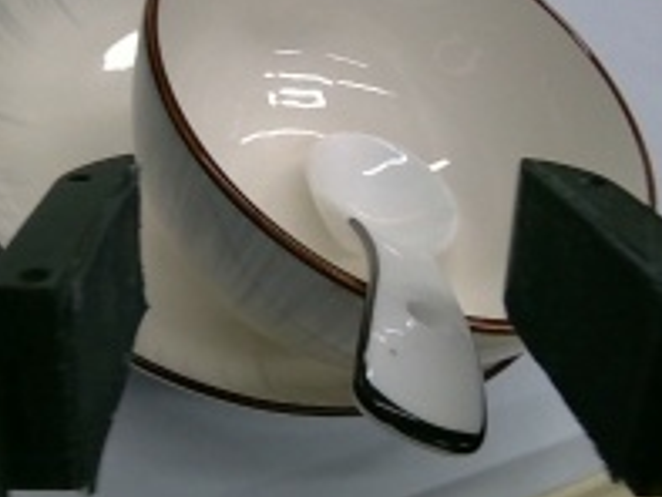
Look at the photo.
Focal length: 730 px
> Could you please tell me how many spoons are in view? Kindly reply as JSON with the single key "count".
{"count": 1}
> Checking: how far is the white spoon @ [401, 287] from my camera right now? In mm, please.
109 millimetres.
> Find the depth of pixel [240, 52]. In mm, please.
181 millimetres.
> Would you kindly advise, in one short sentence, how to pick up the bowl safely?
Please grip it gently by the rim and keep it level so that nothing resting in it slips out.
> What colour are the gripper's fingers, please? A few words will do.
Very dark, nearly black
